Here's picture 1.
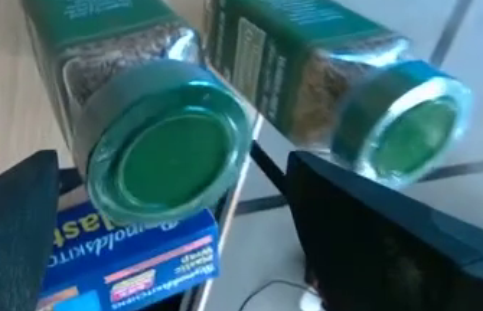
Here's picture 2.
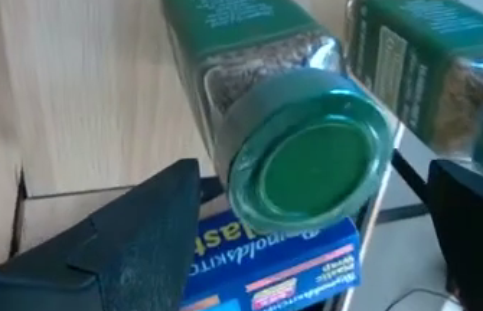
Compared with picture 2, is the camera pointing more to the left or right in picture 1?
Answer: right
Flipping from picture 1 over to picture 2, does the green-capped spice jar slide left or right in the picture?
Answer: right
